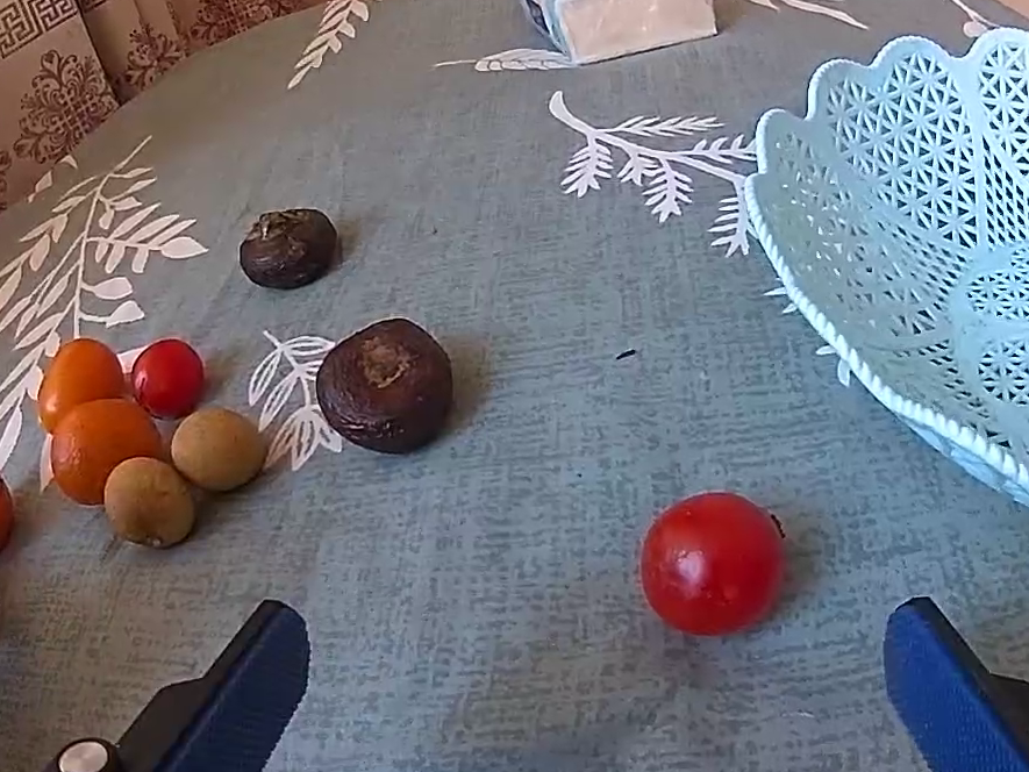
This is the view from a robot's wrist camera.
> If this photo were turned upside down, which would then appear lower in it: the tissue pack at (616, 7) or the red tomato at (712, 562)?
the tissue pack
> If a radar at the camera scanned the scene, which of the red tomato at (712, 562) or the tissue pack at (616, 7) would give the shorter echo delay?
the red tomato
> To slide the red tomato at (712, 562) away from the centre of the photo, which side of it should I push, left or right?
left
